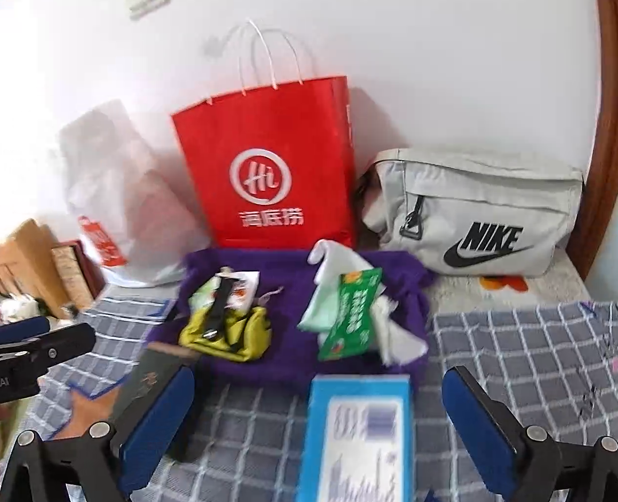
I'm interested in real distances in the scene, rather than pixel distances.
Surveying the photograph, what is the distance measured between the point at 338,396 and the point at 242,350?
14.2 cm

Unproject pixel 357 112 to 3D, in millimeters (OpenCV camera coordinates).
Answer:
(75, -221, 441)

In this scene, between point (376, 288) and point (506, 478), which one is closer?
point (506, 478)

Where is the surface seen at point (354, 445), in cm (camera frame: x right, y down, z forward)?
(3.5, 15.2, 20.1)

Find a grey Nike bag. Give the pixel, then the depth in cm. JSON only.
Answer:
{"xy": [475, 212], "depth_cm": 35.8}

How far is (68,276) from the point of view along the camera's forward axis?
73.9cm

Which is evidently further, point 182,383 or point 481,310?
point 481,310

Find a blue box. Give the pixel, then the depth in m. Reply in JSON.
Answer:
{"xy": [357, 458], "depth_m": 0.192}

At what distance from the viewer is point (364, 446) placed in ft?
0.654

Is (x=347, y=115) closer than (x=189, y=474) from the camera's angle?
No

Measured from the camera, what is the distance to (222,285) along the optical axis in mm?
391

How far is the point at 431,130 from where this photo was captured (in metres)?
0.436

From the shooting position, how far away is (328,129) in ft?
1.156

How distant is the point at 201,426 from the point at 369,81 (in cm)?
52.0

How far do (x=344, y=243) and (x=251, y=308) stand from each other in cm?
16.8

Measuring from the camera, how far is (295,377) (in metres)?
0.287

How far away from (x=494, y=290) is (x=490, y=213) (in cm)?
11.5

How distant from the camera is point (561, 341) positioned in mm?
284

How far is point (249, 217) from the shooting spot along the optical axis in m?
0.451
